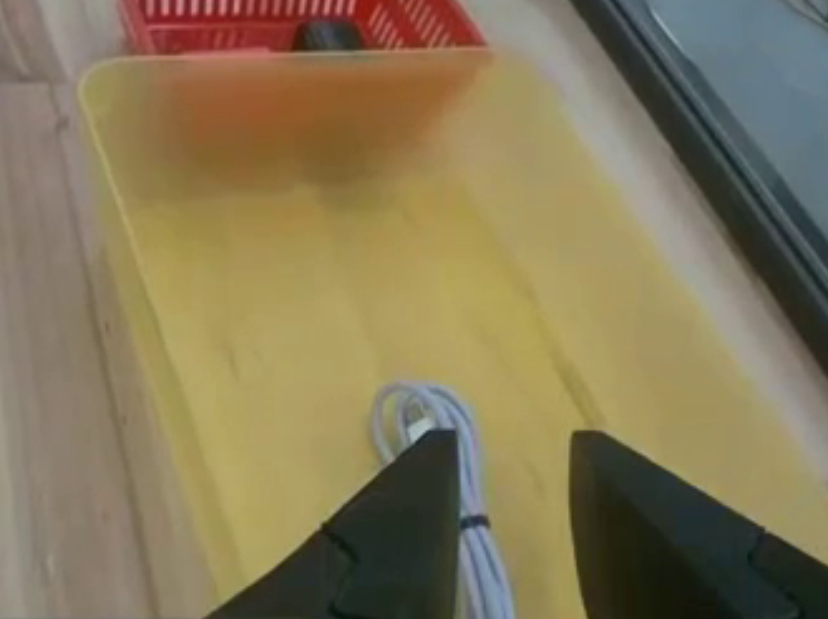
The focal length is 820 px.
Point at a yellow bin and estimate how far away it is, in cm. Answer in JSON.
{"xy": [371, 225], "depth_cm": 36.5}
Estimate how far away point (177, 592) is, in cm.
25.0
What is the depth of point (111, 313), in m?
0.299
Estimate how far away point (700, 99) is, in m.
0.492
